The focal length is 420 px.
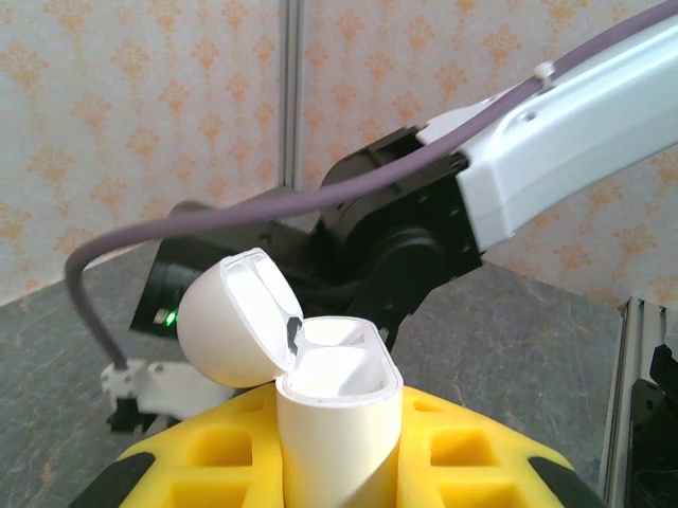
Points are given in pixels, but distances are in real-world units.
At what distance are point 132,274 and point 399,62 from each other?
1.906ft

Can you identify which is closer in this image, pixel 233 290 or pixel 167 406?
pixel 233 290

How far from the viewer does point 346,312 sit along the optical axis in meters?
0.189

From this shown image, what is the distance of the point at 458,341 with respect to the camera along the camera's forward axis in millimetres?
565

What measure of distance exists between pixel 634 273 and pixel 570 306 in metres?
0.128

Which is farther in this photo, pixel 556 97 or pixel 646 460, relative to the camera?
pixel 646 460

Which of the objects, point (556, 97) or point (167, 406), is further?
point (167, 406)

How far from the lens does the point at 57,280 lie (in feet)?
2.065

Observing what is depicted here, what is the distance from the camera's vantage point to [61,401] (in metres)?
0.436

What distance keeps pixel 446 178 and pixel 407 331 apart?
42.5 centimetres

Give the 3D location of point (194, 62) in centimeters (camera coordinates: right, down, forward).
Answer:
(-23.5, -32.4, 69.7)

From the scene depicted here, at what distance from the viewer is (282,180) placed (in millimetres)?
991

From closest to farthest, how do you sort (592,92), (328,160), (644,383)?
(592,92) → (644,383) → (328,160)

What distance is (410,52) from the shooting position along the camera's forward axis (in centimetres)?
73.1

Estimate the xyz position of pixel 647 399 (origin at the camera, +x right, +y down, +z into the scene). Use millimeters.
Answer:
(375, 173, 492)

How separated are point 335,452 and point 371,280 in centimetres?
12.3

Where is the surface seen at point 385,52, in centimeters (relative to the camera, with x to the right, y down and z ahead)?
(9.3, -37.0, 75.6)

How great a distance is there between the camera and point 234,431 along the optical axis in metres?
0.069

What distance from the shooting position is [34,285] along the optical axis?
0.601 meters

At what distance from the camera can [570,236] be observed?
70.4 centimetres

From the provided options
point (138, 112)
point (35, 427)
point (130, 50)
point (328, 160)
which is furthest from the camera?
point (328, 160)

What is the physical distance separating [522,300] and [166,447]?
678 millimetres

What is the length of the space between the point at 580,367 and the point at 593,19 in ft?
1.572
